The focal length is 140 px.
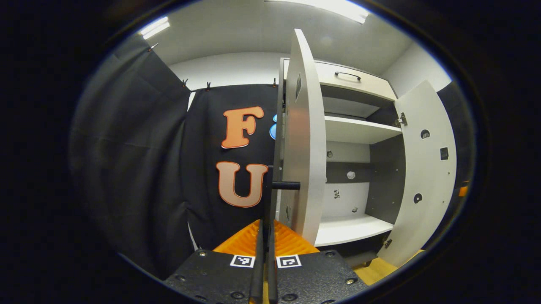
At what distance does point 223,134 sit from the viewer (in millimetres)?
858

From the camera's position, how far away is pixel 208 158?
837 mm

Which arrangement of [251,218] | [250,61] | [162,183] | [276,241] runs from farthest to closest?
[250,61] > [251,218] > [162,183] > [276,241]

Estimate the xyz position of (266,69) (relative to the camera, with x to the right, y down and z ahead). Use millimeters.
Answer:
(-37, -1208, 1391)

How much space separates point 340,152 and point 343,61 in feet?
6.93

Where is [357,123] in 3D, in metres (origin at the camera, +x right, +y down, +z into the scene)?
(0.280, -0.108, 0.356)

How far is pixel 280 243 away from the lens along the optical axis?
0.270ft

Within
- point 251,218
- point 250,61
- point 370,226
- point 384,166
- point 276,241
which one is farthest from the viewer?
point 250,61

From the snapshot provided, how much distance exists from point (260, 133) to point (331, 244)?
77.0 centimetres

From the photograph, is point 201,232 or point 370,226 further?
point 201,232

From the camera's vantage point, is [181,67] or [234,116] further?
[181,67]

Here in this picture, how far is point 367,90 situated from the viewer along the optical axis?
0.37 meters

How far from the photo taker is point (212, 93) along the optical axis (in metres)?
0.93

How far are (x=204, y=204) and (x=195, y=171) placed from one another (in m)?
0.27

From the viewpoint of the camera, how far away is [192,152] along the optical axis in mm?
805

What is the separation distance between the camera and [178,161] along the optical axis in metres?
0.74

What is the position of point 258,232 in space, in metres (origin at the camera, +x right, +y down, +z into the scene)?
(-0.009, 0.081, 0.102)

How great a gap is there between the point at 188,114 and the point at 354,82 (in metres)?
1.05

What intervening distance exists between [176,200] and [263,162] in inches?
25.56

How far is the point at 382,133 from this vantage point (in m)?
0.39

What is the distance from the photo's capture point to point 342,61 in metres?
1.50

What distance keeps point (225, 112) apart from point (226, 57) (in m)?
1.50

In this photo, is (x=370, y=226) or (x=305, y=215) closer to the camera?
(x=305, y=215)
